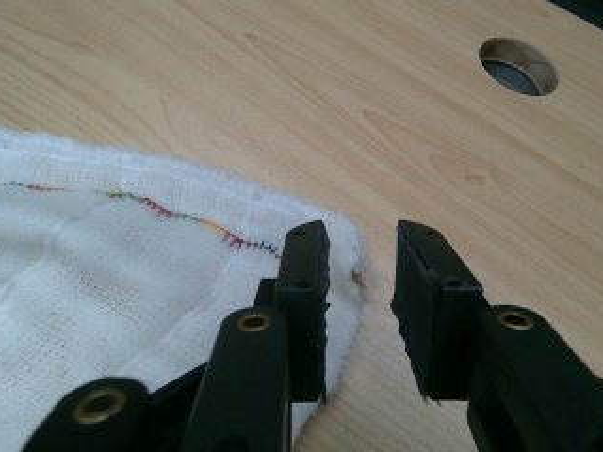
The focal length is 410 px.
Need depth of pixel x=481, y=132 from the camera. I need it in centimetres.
20.2cm.
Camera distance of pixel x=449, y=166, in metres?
0.189m.
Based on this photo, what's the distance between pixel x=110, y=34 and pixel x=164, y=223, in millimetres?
110mm.
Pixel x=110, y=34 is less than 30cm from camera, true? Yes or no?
Yes.
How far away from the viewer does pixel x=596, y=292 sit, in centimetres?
16.6cm.
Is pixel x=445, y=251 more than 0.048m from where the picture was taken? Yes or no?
Yes.
